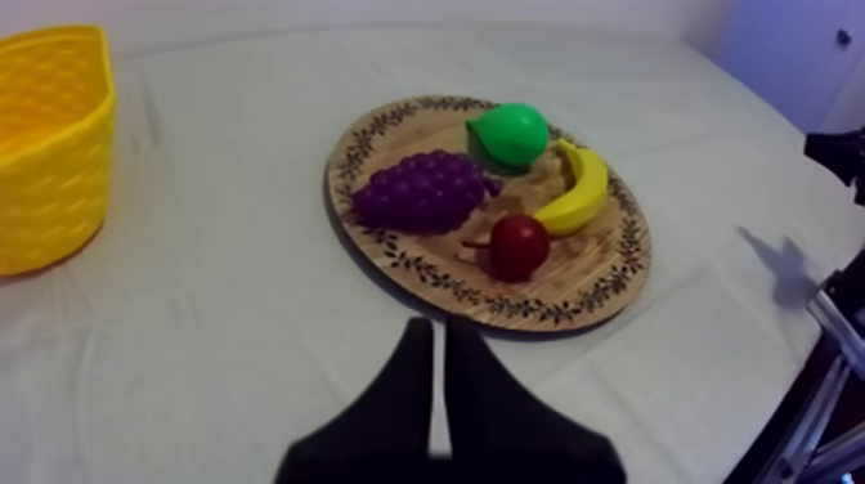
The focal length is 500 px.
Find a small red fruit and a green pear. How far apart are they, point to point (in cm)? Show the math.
Small red fruit: pixel (518, 245), depth ≈ 39.4 cm
Green pear: pixel (511, 133), depth ≈ 49.4 cm
Gap across the image ≈ 11.4 cm
Depth gap = 49.4 − 39.4 = 10.0 cm
Straight-line distance = √(gap across the image² + depth gap²) = √(11.4² + 10.0²) = 15.2 cm
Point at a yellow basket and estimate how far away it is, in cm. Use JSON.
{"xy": [46, 140], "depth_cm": 24.7}
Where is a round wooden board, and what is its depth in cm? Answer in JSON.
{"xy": [594, 290], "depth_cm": 41.8}
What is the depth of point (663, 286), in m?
0.452
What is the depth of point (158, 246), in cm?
36.7
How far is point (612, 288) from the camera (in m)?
0.421
